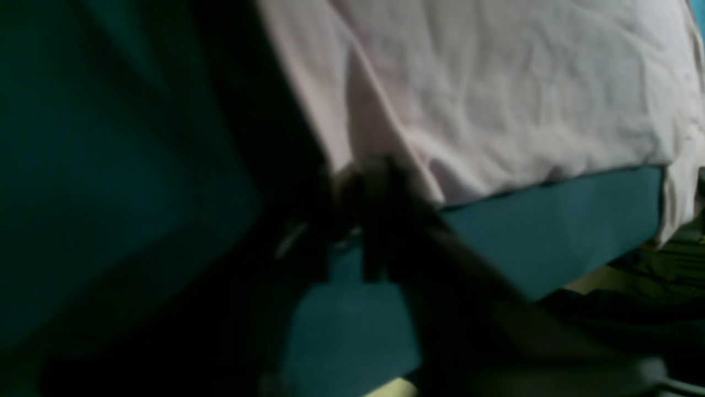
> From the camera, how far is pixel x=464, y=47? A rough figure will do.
14 centimeters.
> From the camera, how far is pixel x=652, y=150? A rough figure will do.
24 centimeters.
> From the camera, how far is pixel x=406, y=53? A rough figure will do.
13 centimeters.
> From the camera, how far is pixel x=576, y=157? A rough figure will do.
19 centimeters.
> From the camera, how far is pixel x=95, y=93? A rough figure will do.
8 centimeters.
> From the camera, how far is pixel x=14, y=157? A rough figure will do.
7 centimeters.
